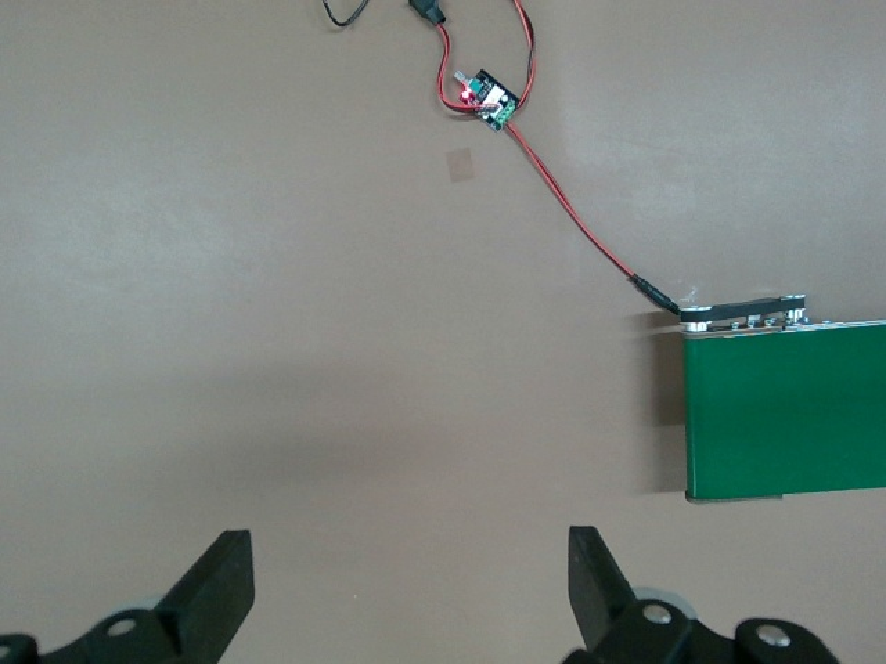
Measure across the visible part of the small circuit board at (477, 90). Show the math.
Real size ≈ 6.6 cm
Endpoints: (456, 73), (510, 117)
Apparent size = √((510 − 456)² + (117 − 73)²) = 70 px
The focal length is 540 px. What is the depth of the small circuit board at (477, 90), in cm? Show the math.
Distance = focal length × real size / apparent size = 540 × 6.6 / 70 = 50.9 cm
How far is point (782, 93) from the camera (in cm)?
49.8
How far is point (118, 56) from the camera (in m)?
0.520
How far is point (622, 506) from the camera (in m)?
0.559
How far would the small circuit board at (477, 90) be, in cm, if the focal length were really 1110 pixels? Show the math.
Distance = focal length × real size / apparent size = 1110 × 6.6 / 70 = 104.7 cm
